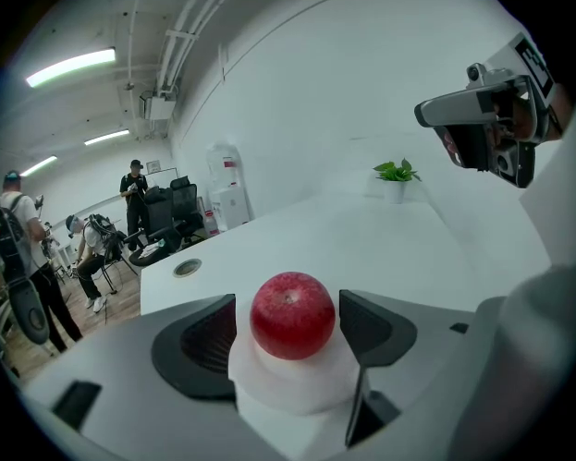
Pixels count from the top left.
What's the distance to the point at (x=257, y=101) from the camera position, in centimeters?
It's about 88.4 cm away.
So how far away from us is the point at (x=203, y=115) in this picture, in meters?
1.480 m, roughly.
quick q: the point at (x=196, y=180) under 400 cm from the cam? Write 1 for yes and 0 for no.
1
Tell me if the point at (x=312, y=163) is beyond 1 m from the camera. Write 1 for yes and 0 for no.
0
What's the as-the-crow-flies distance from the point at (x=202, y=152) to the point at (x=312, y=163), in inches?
About 79.1 in apart.
